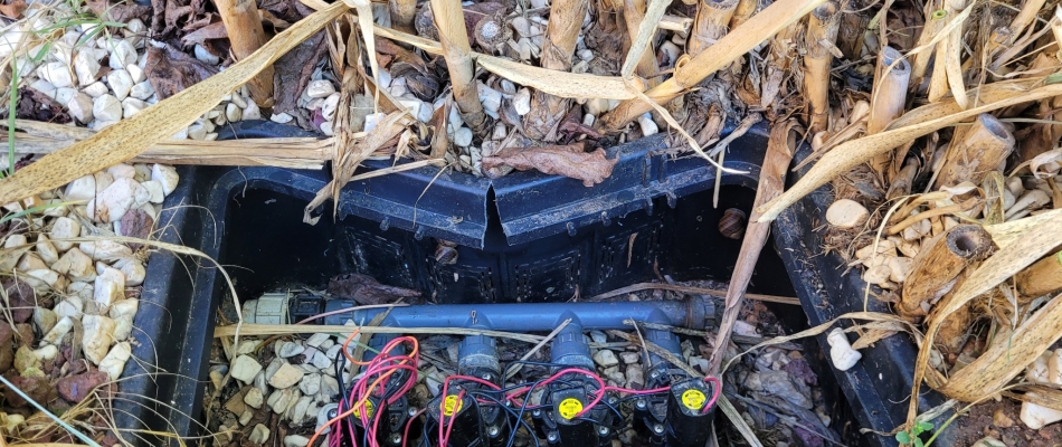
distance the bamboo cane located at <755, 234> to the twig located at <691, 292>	15.6 cm
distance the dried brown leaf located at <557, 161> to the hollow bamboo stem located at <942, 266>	30.0 cm
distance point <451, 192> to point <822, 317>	30.7 cm
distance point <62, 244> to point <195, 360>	13.1 cm
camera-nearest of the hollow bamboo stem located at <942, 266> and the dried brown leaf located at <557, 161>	the hollow bamboo stem
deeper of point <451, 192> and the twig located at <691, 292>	the twig located at <691, 292>
